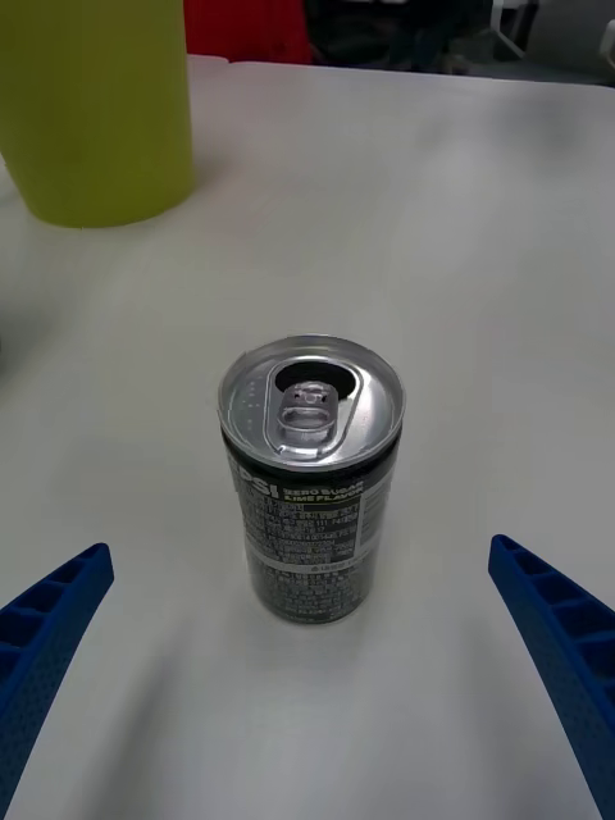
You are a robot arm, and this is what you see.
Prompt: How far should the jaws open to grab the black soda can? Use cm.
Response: 4.5 centimetres or so.

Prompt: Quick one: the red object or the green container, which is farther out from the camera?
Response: It's the red object.

